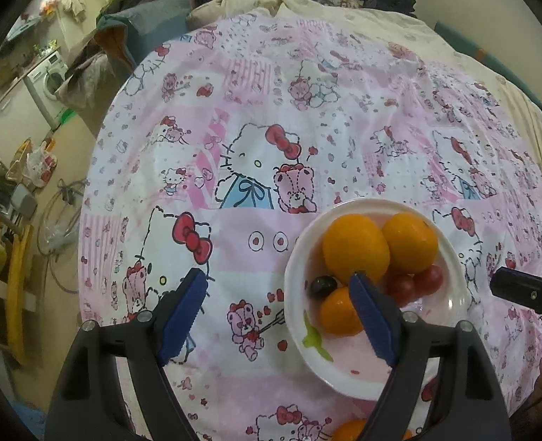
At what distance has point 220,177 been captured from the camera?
0.224 metres

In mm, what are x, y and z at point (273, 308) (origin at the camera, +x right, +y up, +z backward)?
(2, -74, -172)

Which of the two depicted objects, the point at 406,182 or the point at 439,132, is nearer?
the point at 406,182

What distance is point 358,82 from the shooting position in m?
0.335

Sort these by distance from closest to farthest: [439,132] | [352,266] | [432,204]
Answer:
[352,266] → [432,204] → [439,132]

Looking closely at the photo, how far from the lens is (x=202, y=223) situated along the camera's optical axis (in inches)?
7.82

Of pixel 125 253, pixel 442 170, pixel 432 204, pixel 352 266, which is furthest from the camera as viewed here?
pixel 442 170

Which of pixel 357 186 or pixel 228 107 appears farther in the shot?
pixel 228 107

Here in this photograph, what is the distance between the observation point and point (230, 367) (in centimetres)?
14.6

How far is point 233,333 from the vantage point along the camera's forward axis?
162mm

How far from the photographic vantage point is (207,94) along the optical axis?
0.283m

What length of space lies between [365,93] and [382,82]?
0.068 m

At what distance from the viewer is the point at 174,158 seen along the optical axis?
0.221 m

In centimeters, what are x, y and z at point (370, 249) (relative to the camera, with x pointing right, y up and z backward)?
(7.7, -2.3, -15.5)

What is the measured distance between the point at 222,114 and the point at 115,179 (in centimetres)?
17.5

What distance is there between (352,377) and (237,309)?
11.5cm

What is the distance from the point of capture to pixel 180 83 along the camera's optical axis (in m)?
0.282

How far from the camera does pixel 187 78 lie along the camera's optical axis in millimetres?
286

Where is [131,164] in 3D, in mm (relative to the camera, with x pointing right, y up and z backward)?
(-185, 73, -238)

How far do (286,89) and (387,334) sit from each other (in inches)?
14.61

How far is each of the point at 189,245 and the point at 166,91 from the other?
0.846 ft

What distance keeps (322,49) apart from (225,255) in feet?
1.621
